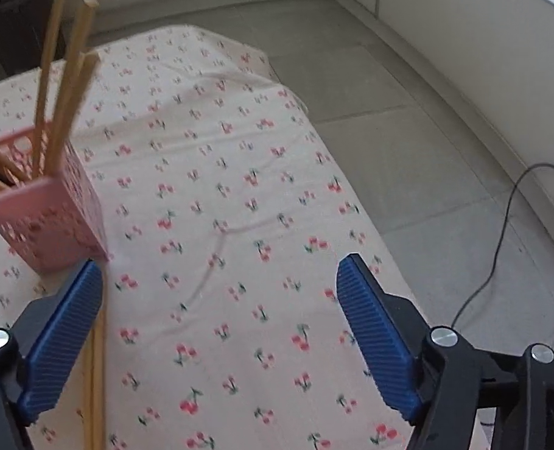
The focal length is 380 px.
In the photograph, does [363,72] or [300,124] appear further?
[363,72]

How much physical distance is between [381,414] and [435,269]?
1.327ft

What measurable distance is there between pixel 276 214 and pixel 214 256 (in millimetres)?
64

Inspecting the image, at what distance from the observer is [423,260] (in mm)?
588

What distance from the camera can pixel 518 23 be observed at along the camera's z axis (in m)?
0.481

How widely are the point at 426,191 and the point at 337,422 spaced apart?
544mm

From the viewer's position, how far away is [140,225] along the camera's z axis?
1.016 ft

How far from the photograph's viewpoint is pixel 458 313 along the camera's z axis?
52.7 centimetres

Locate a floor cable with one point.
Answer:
(497, 251)

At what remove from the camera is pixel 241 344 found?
0.253m

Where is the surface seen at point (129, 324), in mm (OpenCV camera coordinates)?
(-105, 77, 257)

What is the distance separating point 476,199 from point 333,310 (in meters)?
0.532

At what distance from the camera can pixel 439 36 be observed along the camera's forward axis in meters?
0.712

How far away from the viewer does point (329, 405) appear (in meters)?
0.228

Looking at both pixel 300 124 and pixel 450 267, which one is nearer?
pixel 300 124

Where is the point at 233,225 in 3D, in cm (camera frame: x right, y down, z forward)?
(-3.6, 0.1, 31.1)

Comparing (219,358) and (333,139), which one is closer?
(219,358)

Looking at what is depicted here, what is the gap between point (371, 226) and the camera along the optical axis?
31.2cm
